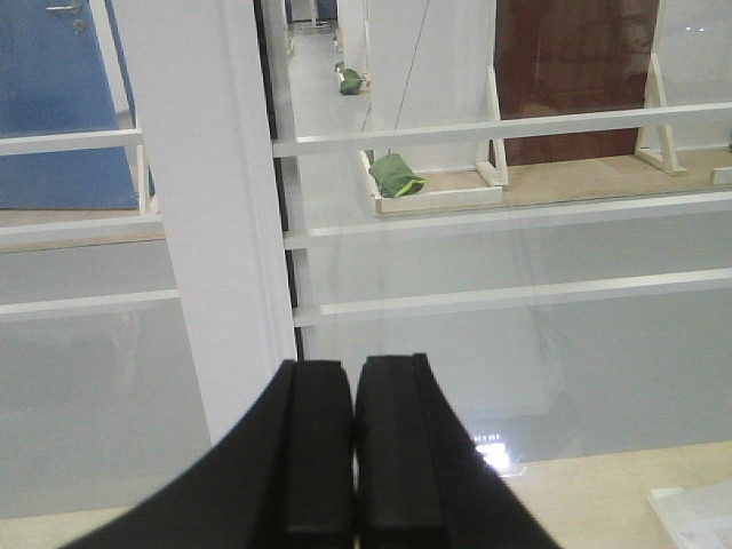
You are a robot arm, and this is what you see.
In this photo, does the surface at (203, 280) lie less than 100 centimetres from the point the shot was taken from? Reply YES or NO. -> YES
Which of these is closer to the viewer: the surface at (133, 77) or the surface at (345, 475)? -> The surface at (345, 475)
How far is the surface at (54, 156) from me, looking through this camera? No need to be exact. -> Roughly 40 centimetres
